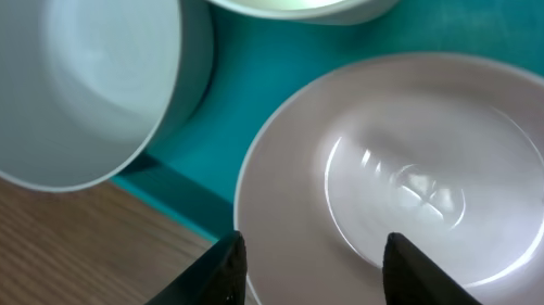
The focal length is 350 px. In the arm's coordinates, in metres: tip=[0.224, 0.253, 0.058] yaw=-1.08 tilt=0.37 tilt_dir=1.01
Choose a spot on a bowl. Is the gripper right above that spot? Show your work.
Bowl: at (90, 70)
Going straight down, the gripper lands at: (339, 186)
Offset right in the picture ≈ -0.130 m
Offset up in the picture ≈ 0.051 m
Picture right, in the arm's axes = (cos(yaw), sin(yaw)) = (cos(-1.08), sin(-1.08)) = (0.471, -0.882)
Picture up, in the arm's axes = (-sin(yaw), cos(yaw)) = (0.882, 0.471)
Move = offset right · picture right + offset up · picture up = -0.130 · (0.471, -0.882) + 0.051 · (0.882, 0.471) = (-0.016, 0.139) m
Target = tip + move = (0.224, 0.253) + (-0.016, 0.139) = (0.208, 0.392) m
Length of the move = √((-0.016)² + 0.139²) = 0.140 m
Lined up (within 0.02 m)? 0.140 ≥ 0.02, so no
